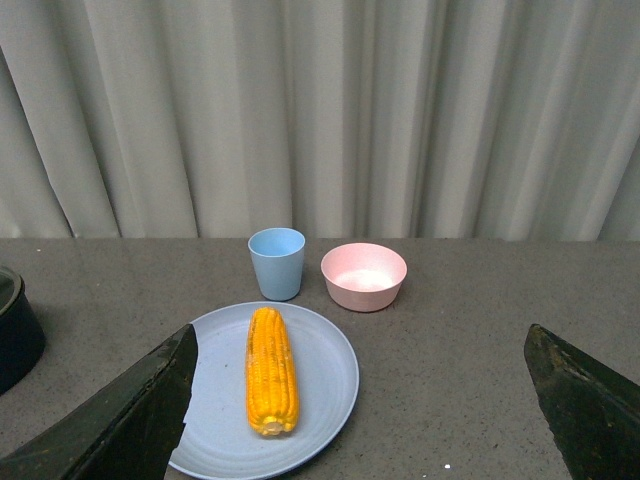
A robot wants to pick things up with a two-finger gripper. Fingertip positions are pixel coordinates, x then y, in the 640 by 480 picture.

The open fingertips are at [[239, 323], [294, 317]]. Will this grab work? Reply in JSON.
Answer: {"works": false, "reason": "slips"}

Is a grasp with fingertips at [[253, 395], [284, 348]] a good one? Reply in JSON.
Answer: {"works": false, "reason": "too_narrow"}

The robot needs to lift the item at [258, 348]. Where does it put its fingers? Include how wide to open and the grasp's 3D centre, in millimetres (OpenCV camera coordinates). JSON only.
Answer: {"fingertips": [[236, 374], [303, 366]], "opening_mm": 72, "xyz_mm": [-54, 135, 428]}

